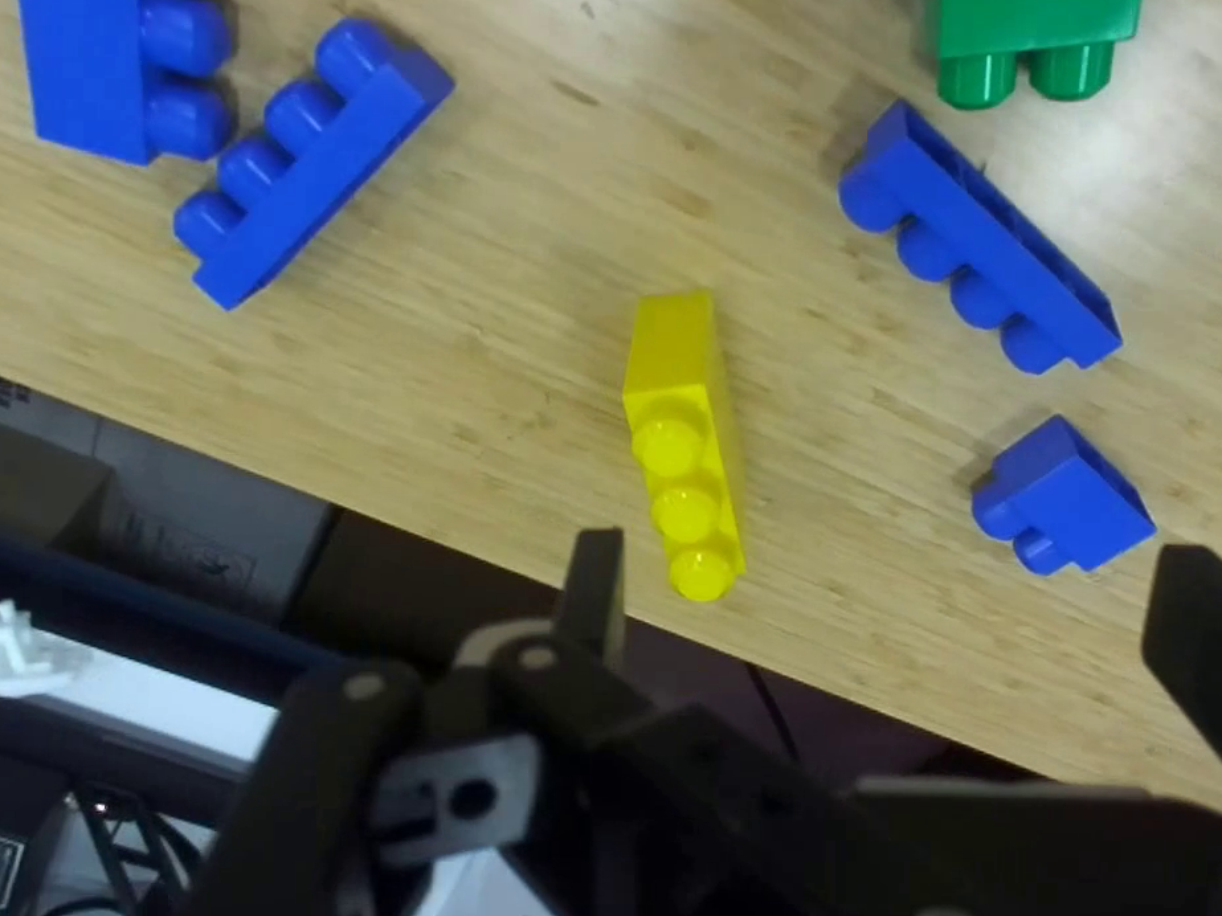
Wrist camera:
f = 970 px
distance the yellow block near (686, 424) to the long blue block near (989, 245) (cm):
12.9
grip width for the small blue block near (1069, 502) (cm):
7.0
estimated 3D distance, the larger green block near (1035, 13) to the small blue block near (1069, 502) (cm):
20.9
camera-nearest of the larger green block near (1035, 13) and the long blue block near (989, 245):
larger green block
